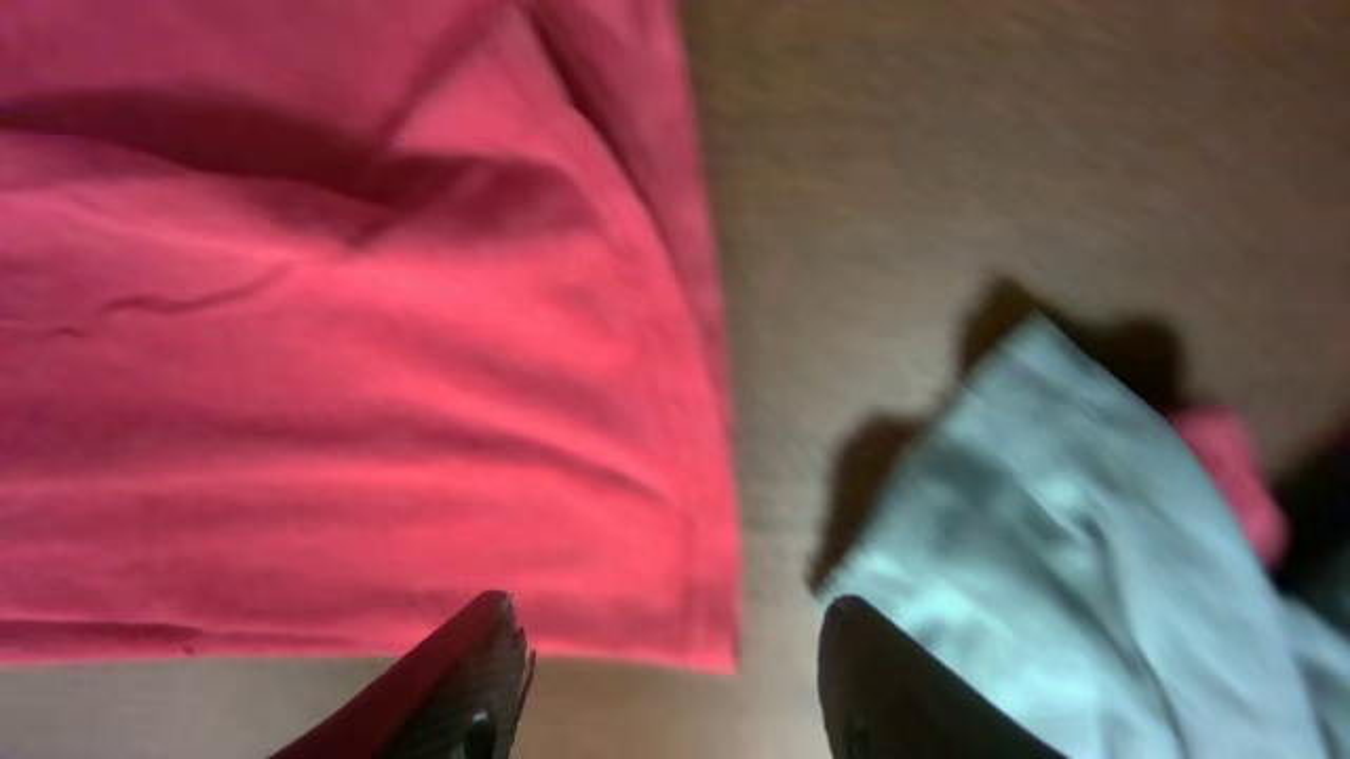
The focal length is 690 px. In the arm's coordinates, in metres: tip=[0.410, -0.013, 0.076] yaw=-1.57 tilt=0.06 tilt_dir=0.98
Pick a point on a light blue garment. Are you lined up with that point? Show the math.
Light blue garment: at (1051, 557)
Where the gripper would land: (686, 384)
Offset right in the image ≈ 0.088 m
Offset up in the image ≈ -0.032 m
Image right, in the arm's axes = (cos(yaw), sin(yaw)) = (cos(-1.57), sin(-1.57)) = (0.001, -1.000)
Image up, in the arm's axes = (-sin(yaw), cos(yaw)) = (1.000, 0.001)
Move = offset right × image right + offset up × image up = 0.088 × (0.001, -1.000) + (-0.032) × (1.000, 0.001) = (-0.032, -0.088) m
Goal = tip + move = (0.410, -0.013) + (-0.032, -0.088) = (0.378, -0.101) m
Distance to move = √((-0.032)² + (-0.088)²) = 0.094 m
Lined up (within 0.02 m)? 0.094 ≥ 0.02, so no
